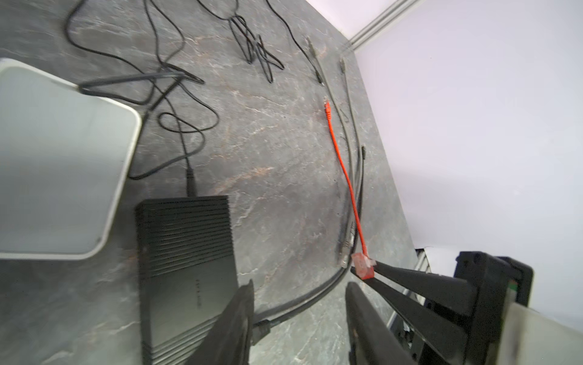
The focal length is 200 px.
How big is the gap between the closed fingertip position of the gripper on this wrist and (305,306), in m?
0.179

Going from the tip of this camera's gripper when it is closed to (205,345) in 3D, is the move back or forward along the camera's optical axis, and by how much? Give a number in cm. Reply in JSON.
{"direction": "back", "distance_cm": 3.3}

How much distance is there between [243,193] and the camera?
0.238 m

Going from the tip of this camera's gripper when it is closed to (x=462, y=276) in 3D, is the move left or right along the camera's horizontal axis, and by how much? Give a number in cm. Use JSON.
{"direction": "right", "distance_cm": 13.4}

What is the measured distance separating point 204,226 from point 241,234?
57 mm

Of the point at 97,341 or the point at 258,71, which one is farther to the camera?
the point at 258,71

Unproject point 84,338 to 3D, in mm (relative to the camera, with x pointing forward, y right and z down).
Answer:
(128, -131, 92)

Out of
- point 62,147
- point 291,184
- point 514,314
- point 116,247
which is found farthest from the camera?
point 291,184

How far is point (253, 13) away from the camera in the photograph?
13.49 inches

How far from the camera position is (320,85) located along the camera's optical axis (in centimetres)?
45.0

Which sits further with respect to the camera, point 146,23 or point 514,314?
point 146,23

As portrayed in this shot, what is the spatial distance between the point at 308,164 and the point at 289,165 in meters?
0.046

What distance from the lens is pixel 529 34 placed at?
504 millimetres

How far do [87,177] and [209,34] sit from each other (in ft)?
0.719

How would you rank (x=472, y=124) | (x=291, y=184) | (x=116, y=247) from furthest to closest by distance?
(x=472, y=124) > (x=291, y=184) > (x=116, y=247)

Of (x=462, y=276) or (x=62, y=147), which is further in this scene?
(x=462, y=276)

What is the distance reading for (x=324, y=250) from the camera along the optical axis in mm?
315

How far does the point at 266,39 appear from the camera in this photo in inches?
13.69

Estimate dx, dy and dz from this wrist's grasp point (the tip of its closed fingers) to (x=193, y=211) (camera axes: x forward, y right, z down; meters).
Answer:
(0.074, -0.082, -0.026)

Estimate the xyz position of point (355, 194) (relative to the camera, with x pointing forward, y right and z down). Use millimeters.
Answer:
(429, 127, 29)

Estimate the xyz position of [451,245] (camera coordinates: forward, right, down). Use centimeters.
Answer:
(63.4, 48.4, 19.1)

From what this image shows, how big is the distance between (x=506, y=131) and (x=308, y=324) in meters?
0.676

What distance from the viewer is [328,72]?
0.502 m

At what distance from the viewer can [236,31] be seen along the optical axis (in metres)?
0.299

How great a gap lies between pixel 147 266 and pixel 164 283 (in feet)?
0.052

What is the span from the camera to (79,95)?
13.8 centimetres
